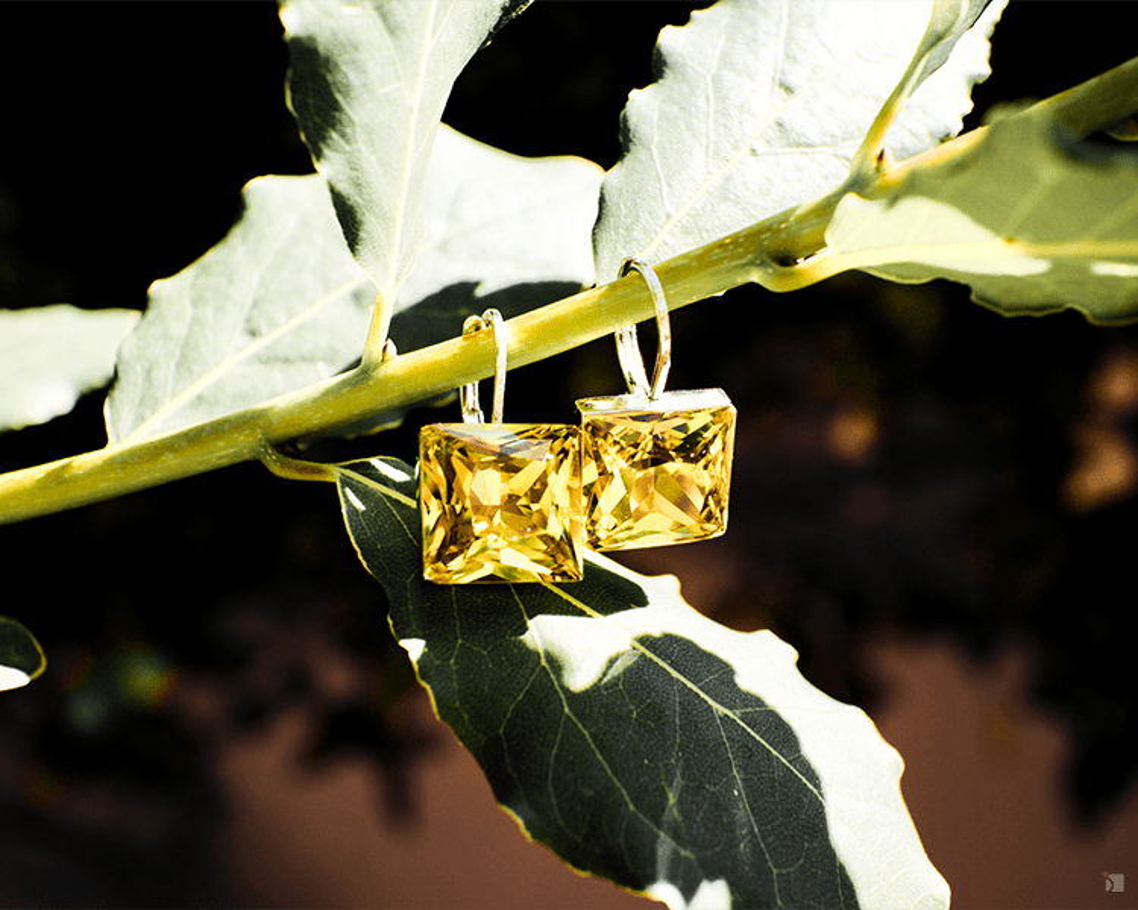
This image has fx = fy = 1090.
> Please estimate the real-world length of the earring near x=656, y=451, taking its longest visible dimension. Tell me briefly.
The length of the earring near x=656, y=451 is about 0.8in.
> Need to know how long the large leaf near x=647, y=728 is before moving on. Tell me briefly.
The object referred to as the large leaf near x=647, y=728 is roughly 2.1in long.
> Quick check: width of the square-cut yellow gemstone near x=501, y=502? Tell me briefly.
Width-wise, the square-cut yellow gemstone near x=501, y=502 comes in at 0.5in.
